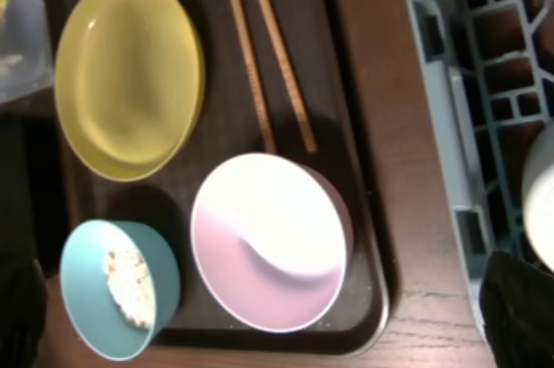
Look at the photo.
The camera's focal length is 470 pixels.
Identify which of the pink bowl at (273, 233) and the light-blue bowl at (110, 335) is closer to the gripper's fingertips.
the pink bowl
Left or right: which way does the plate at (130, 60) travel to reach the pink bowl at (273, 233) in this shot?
right
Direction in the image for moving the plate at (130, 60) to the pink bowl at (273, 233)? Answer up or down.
down
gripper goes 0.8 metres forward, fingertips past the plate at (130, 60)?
yes
